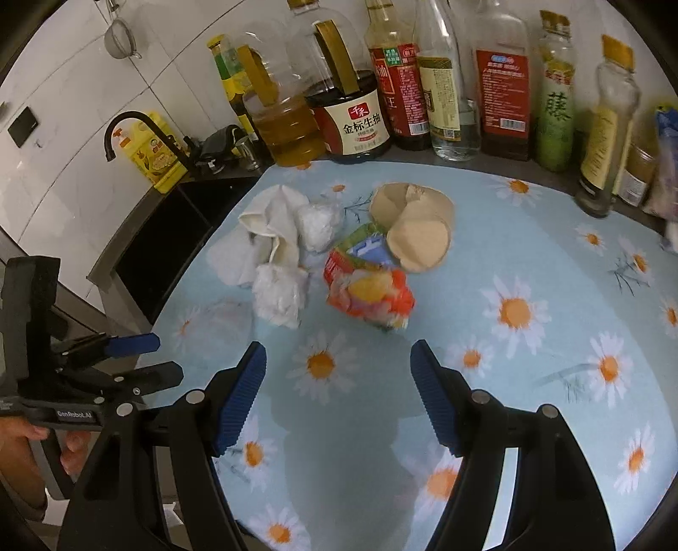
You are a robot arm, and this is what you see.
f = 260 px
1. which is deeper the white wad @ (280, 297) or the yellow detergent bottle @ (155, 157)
yellow detergent bottle
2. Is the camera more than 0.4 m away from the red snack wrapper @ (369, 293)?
no
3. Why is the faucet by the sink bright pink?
The faucet is actually black, not pink.
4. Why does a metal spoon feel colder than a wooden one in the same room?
Metal conducts heat away from your hand faster than wood does.
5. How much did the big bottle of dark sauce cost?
Can't tell from the photo.
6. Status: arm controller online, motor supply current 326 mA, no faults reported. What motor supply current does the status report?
326 mA
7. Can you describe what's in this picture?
A gripper reaches over a blue daisy-patterned surface with crumpled trash on it, with a row of bottles behind and a black sink to the left.
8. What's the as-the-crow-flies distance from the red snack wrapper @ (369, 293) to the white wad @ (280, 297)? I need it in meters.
0.078
